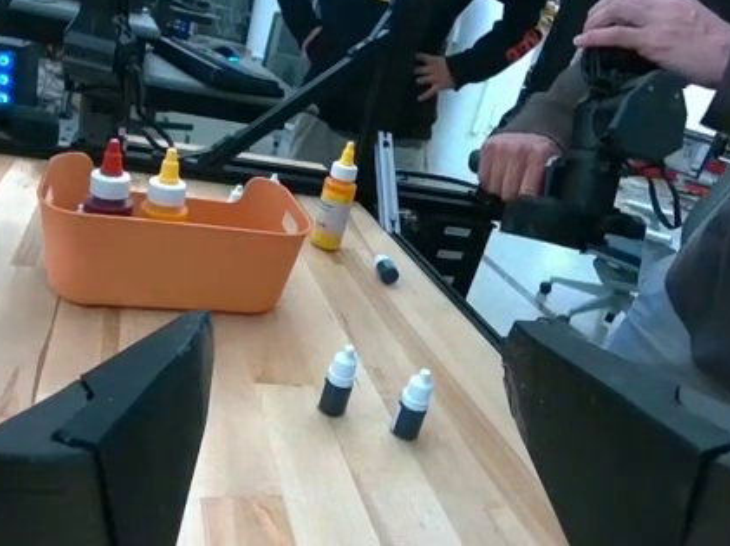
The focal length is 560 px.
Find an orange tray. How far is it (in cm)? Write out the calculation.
Pixel: (210, 262)
Edges: (42, 223), (295, 258)
Apparent span = sqrt((295 - 42)^2 + (258 - 223)^2) = 255 px
True span: about 18.7 cm
Distance from the camera = focal length * true span / apparent span = 560 * 18.7 / 255 = 41.1 cm
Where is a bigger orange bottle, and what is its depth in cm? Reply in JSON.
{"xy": [337, 196], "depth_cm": 63.6}
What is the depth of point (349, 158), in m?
0.630
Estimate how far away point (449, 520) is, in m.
0.335
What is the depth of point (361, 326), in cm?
49.8
